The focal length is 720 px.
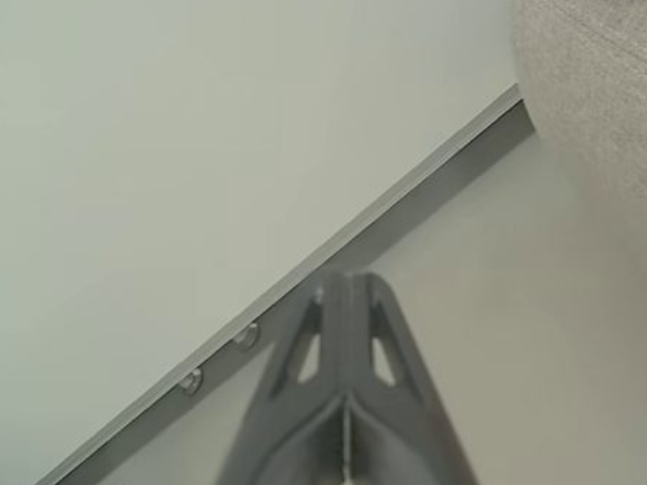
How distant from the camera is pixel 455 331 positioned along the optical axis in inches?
29.06

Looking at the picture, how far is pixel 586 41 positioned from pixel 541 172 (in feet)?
1.552

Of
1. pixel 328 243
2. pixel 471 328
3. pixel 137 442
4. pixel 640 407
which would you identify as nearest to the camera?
pixel 640 407

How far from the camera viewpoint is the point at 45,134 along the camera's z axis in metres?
0.705

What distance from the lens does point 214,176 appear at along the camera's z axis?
761mm

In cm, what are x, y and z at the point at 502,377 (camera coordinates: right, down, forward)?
(16.8, 12.8, 66.5)

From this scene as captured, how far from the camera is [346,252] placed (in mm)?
887

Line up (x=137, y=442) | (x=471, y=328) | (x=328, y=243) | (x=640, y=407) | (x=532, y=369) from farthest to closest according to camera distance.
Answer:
(x=137, y=442) → (x=328, y=243) → (x=471, y=328) → (x=532, y=369) → (x=640, y=407)

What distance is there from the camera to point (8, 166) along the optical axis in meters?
0.717

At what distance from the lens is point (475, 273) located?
2.518ft

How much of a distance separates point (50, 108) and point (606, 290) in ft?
1.802

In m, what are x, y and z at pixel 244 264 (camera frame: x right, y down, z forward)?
(-0.093, 0.025, 0.830)

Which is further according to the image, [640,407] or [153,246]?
[153,246]

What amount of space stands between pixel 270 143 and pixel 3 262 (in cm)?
32.1

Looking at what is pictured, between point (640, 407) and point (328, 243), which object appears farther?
point (328, 243)

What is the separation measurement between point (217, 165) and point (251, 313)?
0.208m

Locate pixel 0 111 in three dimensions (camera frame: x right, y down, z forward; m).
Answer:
(-0.308, -0.125, 0.686)

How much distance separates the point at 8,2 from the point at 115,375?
459mm

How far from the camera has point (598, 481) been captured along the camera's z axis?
0.548 m

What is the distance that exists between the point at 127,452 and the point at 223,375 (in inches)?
7.96

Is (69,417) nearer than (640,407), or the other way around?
(640,407)

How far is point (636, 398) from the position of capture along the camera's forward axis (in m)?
0.565

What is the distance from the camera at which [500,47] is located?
0.739m
